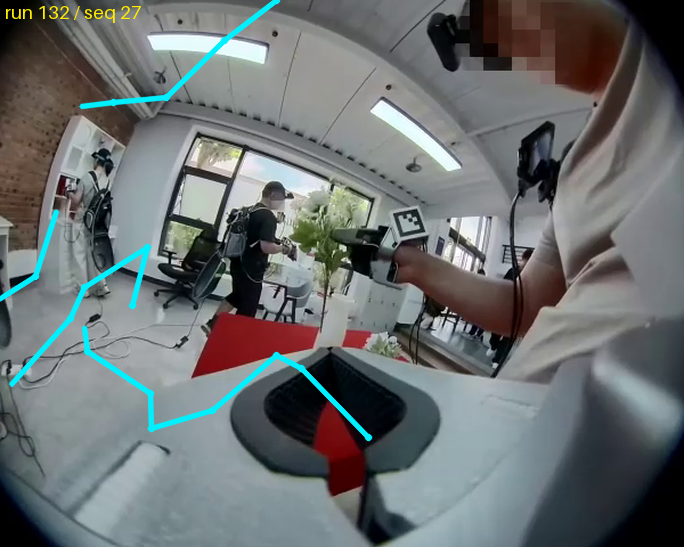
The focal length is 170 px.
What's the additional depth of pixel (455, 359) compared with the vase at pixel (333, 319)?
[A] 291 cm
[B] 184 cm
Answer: [B] 184 cm
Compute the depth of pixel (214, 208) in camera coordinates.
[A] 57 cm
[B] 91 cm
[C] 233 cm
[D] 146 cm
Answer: [C] 233 cm
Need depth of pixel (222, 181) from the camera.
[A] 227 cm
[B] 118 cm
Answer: [A] 227 cm
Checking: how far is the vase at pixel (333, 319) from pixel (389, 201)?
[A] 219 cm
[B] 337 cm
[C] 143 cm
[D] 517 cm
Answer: [B] 337 cm
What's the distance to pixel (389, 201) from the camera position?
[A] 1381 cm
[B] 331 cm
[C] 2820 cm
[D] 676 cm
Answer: [B] 331 cm
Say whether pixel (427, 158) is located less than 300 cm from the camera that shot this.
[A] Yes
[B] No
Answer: [A] Yes
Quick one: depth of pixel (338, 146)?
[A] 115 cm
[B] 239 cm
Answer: [B] 239 cm
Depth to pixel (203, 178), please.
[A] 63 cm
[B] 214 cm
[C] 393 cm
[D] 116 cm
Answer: [B] 214 cm
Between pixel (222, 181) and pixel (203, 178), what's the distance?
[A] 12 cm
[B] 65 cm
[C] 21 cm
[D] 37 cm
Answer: [D] 37 cm
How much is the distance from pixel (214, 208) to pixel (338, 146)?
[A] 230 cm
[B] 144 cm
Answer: [A] 230 cm
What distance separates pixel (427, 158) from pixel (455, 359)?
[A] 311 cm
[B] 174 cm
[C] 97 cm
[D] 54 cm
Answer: [A] 311 cm
